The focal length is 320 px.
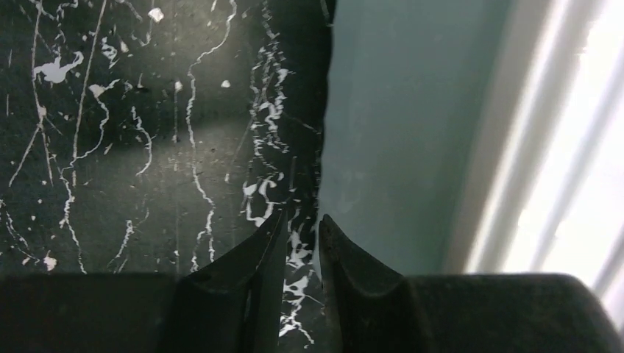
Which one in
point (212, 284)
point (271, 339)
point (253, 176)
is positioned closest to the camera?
point (212, 284)

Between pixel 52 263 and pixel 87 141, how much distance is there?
79 millimetres

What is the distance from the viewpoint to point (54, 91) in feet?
0.506

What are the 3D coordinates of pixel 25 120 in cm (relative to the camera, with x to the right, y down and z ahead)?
(-13.7, -2.9, 15.4)

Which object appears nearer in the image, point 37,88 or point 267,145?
point 37,88

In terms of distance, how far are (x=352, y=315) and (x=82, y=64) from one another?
17.3 centimetres

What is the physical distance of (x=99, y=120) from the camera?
168mm

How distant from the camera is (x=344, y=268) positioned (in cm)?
8.2

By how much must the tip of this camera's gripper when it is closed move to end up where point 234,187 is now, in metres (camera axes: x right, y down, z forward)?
(-0.047, -0.012, 0.070)

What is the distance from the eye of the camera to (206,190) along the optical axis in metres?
0.211

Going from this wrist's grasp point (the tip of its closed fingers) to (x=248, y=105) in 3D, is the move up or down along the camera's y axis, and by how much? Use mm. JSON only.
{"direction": "up", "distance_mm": 64}

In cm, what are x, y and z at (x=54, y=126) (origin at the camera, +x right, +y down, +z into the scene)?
(-12.8, -2.7, 15.9)

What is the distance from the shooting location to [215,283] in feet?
0.228

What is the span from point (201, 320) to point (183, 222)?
7.03 inches

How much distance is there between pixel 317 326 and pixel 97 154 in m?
0.255

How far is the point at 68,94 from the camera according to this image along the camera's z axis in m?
0.157

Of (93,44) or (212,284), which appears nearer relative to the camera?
(212,284)

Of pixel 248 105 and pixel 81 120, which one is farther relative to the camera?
pixel 248 105

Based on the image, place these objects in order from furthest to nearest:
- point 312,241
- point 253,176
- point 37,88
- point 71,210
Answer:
point 312,241, point 253,176, point 71,210, point 37,88

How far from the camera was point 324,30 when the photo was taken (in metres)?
0.204

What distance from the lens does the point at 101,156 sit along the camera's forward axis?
0.174 metres

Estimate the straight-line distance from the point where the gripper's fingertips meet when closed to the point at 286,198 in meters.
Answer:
0.094

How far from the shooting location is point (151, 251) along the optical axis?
21.0cm

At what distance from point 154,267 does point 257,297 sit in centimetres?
16.9

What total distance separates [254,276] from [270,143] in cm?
15.1

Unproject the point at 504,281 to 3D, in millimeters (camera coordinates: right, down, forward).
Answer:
(21, 11, 33)

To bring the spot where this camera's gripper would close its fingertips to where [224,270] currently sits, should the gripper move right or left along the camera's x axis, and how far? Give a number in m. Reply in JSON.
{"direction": "left", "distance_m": 0.018}
